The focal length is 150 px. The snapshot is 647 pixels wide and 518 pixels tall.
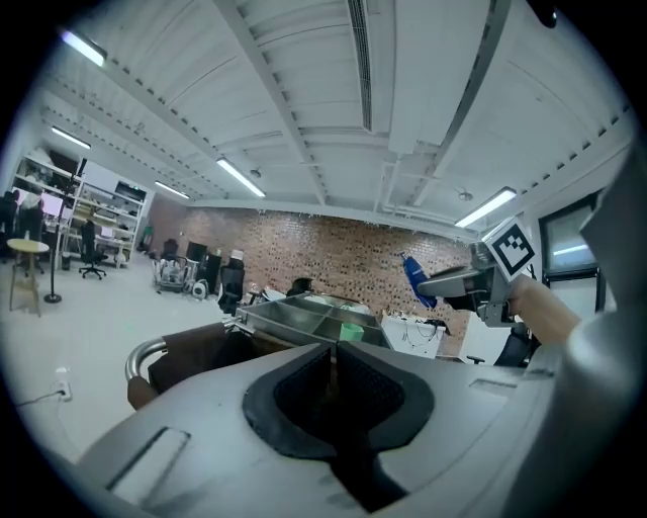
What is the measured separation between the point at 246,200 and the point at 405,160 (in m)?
3.56

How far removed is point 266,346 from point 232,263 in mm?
2245

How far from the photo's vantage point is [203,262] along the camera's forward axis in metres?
3.11

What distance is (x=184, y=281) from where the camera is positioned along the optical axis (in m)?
2.67

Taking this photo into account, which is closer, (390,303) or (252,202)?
(390,303)

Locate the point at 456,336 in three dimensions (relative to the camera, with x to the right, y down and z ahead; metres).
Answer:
(2.563, 1.504, 2.234)

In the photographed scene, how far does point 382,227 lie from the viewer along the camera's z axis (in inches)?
110.48

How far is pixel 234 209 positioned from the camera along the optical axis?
11.643ft

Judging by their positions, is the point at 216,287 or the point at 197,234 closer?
the point at 216,287

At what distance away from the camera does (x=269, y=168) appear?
2.39 m

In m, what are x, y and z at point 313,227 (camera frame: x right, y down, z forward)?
(-0.230, -0.663, 3.054)

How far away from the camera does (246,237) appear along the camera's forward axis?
3.34 meters

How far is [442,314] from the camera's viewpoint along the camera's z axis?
7.772 feet

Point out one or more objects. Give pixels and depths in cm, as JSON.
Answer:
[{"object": "packet", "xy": [413, 278], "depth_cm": 22.4}, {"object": "green cup", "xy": [351, 331], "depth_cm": 41.4}]

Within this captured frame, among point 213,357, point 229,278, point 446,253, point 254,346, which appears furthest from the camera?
point 446,253

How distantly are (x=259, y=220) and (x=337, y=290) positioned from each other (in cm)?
238.3

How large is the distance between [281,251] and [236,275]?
1.11 metres

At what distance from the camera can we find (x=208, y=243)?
3.55 m
